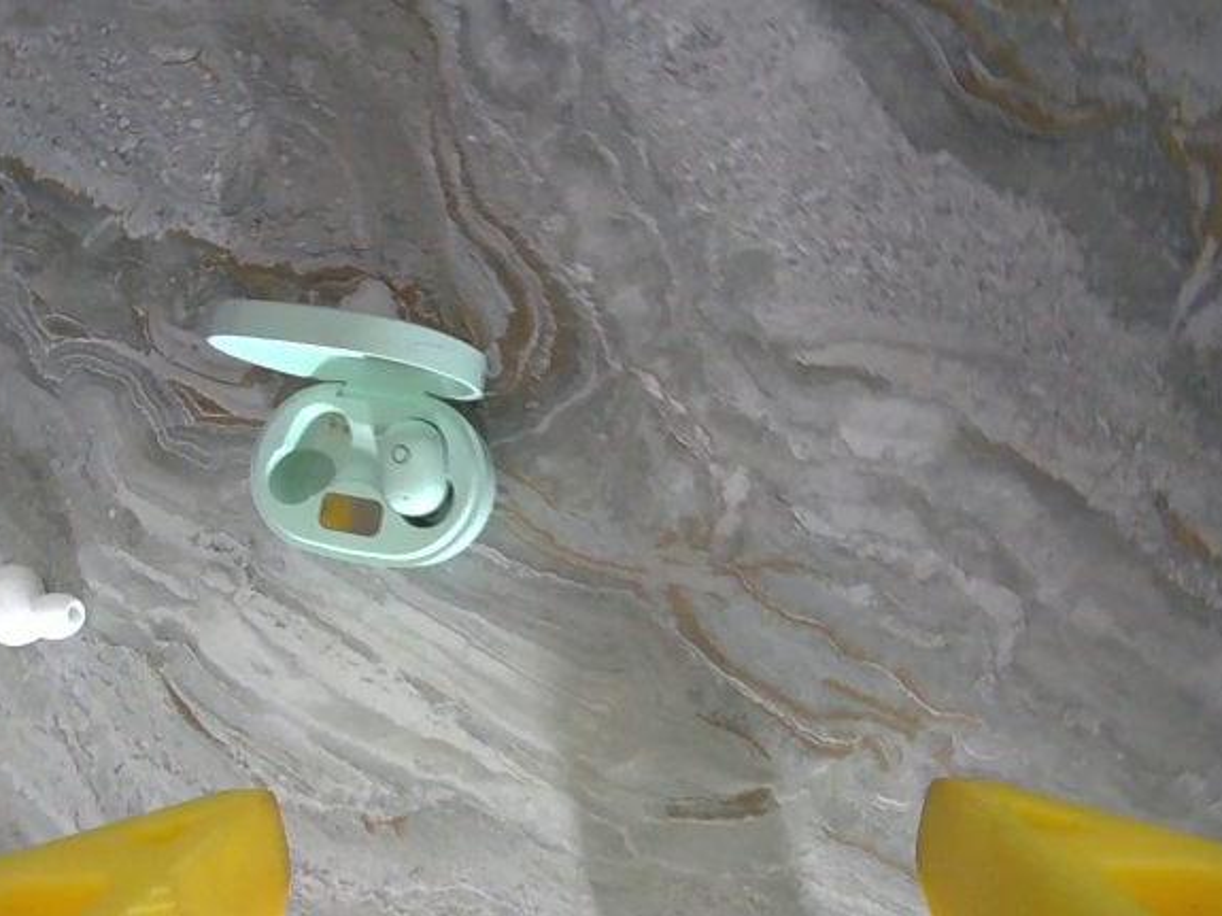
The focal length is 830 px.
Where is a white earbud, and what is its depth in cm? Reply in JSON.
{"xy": [413, 451], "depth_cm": 18.3}
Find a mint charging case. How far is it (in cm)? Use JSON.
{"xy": [319, 458], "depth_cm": 19.6}
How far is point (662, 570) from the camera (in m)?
0.193
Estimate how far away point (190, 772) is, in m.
0.212
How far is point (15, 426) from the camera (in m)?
0.235
